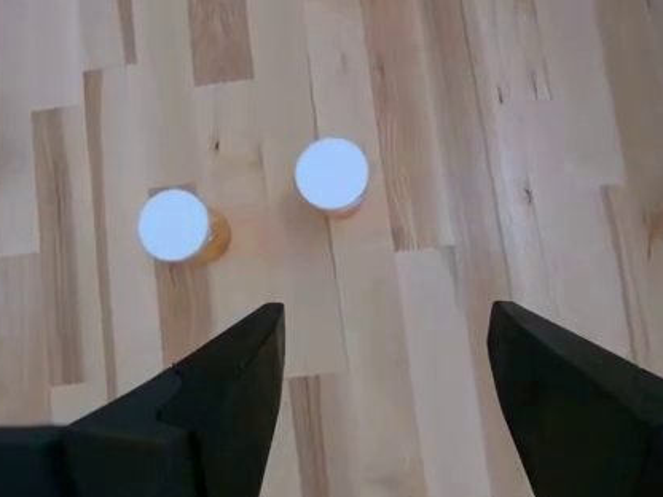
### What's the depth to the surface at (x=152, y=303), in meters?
0.385 meters.

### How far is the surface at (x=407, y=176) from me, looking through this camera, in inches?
15.0 inches.

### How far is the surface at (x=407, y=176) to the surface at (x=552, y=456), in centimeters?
31.2 centimeters.

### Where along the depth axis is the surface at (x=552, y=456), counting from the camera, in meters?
0.081 meters.

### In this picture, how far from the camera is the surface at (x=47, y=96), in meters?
0.404 meters.

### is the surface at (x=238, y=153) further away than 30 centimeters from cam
Yep.

